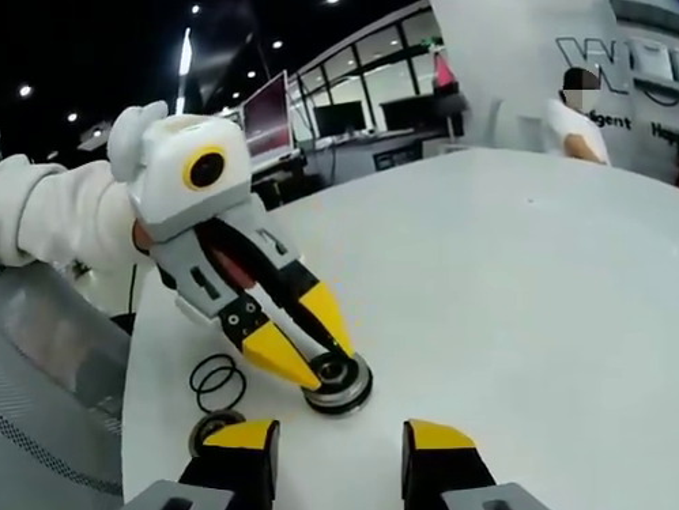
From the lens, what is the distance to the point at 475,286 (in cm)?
23.0

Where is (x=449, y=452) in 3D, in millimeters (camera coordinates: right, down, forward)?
(32, 55, 63)

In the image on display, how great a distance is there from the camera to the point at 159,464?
0.409 ft

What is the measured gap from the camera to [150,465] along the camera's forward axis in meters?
0.123

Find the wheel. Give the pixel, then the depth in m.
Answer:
(339,386), 0.146 m

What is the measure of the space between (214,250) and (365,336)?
0.418 feet

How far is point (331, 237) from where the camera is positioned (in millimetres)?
410

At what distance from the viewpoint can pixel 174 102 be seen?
147.54 inches

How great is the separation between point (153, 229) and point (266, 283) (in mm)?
81

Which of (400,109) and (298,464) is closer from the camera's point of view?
(298,464)

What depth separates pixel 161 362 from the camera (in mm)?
228

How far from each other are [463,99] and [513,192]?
6.955 feet

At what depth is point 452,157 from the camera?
2.838ft

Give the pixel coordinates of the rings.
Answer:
(218, 376)

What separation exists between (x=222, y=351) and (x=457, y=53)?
8.718 ft

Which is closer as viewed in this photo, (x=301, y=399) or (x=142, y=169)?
(x=142, y=169)

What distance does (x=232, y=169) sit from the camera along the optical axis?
0.157 m

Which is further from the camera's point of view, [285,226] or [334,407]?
[285,226]

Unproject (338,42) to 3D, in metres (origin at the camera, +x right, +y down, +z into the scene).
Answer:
(-0.011, -3.125, 3.373)
